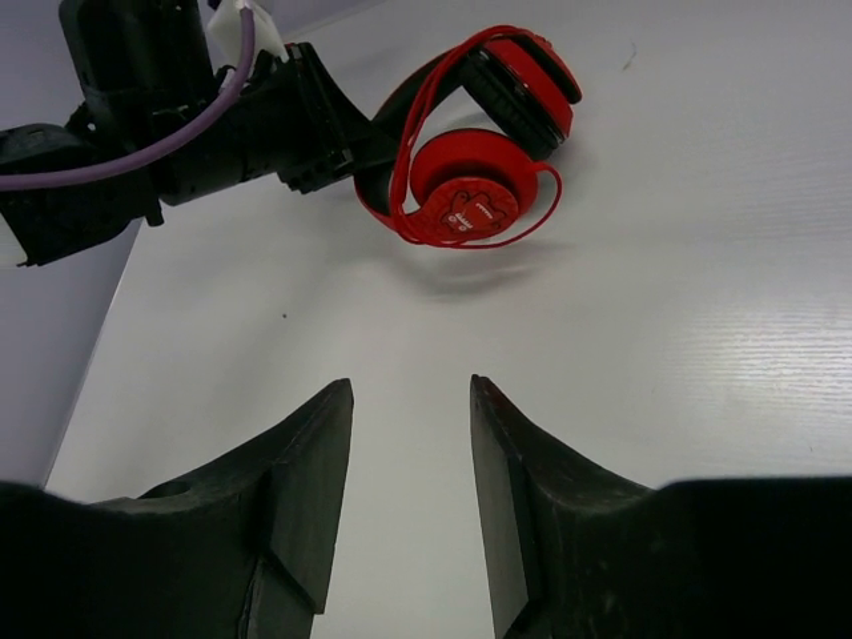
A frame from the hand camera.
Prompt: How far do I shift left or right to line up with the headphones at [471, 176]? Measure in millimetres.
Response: 34 millimetres right

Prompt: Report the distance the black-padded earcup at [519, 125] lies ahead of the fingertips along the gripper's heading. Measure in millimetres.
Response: 246 millimetres

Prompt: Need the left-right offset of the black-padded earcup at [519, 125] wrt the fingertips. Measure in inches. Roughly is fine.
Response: 3 inches right

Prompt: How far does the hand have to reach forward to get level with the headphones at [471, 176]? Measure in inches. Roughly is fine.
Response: 8 inches

